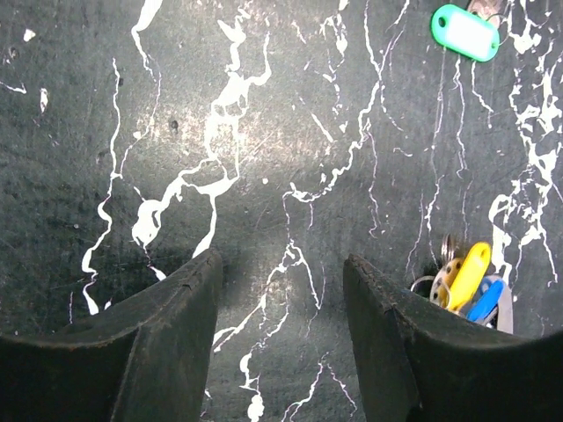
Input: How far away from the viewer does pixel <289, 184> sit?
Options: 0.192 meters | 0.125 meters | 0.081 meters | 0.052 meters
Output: 0.192 meters
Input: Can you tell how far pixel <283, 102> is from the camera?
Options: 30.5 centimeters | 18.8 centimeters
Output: 18.8 centimeters
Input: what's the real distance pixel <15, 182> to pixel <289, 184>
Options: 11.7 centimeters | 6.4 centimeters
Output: 11.7 centimeters
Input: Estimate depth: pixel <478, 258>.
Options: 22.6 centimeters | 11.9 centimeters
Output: 22.6 centimeters
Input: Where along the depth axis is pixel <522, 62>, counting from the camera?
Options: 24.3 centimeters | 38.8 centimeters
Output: 24.3 centimeters
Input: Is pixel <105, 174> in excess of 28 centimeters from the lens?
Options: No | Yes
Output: No
